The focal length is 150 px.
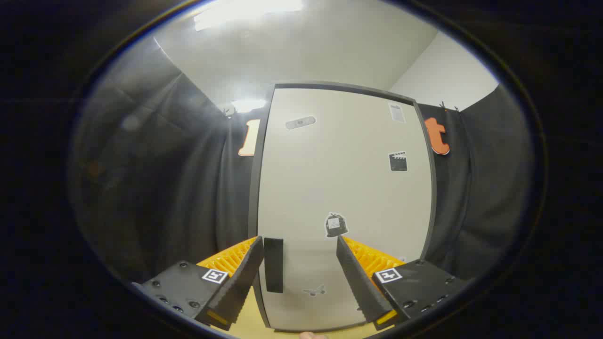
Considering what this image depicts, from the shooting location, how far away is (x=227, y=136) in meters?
0.83

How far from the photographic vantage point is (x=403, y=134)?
23.1cm

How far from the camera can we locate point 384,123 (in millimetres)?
235

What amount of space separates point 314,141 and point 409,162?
16.6 cm

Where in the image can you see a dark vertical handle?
(273,265)

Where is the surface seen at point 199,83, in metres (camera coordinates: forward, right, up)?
(1.088, -1.191, 1.187)

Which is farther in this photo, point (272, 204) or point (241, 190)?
point (241, 190)

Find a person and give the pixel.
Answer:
(312, 335)

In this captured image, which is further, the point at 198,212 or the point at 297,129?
the point at 198,212

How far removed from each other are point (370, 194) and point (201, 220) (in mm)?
819

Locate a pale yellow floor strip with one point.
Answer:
(245, 325)

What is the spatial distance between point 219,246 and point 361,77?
217.6 cm

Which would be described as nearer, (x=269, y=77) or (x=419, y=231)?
(x=419, y=231)

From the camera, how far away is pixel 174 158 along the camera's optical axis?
1.698 feet

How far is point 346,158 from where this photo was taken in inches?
8.73

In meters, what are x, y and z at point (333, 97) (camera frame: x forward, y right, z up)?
(0.247, 0.052, 0.164)

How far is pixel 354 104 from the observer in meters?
0.24

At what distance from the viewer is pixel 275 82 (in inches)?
10.18

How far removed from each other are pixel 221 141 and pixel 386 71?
1816 mm

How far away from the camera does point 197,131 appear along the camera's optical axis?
2.083 ft
